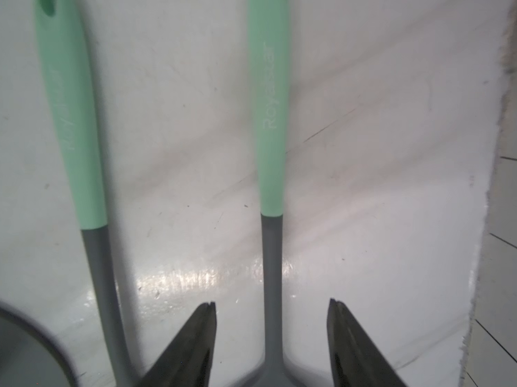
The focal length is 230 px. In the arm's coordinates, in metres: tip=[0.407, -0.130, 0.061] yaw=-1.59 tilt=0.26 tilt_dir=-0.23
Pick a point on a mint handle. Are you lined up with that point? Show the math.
Mint handle: at (59, 29)
Where the gripper would land: (268, 262)
Offset right in the image ≈ -0.093 m
Offset up in the image ≈ 0.108 m
Image right, in the arm's axes = (cos(yaw), sin(yaw)) = (cos(-1.59), sin(-1.59)) = (-0.019, -1.000)
Image up, in the arm's axes = (-sin(yaw), cos(yaw)) = (1.000, -0.019)
Move = offset right · image right + offset up · image up = -0.093 · (-0.019, -1.000) + 0.108 · (1.000, -0.019) = (0.110, 0.091) m
Target = tip + move = (0.407, -0.130) + (0.110, 0.091) = (0.517, -0.039) m
Distance to move = √(0.110² + 0.091²) = 0.143 m
Lined up (within 0.02 m)? 0.143 ≥ 0.02, so no
